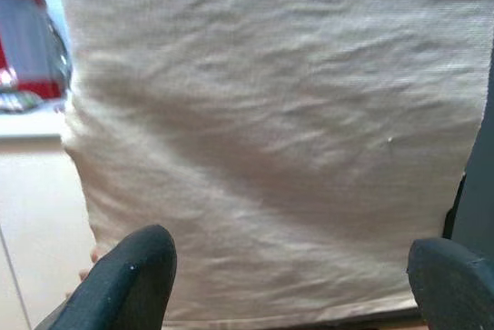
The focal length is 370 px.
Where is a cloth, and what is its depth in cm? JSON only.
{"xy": [292, 130], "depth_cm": 27.8}
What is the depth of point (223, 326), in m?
0.360
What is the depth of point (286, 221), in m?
0.321
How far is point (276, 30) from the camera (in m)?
0.247
